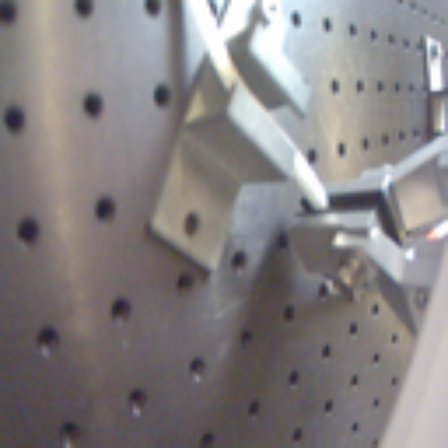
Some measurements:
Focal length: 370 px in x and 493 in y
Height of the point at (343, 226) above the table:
3.9 centimetres
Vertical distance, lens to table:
10.4 centimetres
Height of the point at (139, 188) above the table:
0.0 centimetres
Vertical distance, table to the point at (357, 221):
4.3 centimetres
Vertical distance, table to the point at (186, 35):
0.0 centimetres
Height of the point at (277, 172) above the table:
2.4 centimetres
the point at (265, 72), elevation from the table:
2.5 centimetres
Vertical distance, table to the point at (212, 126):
1.6 centimetres
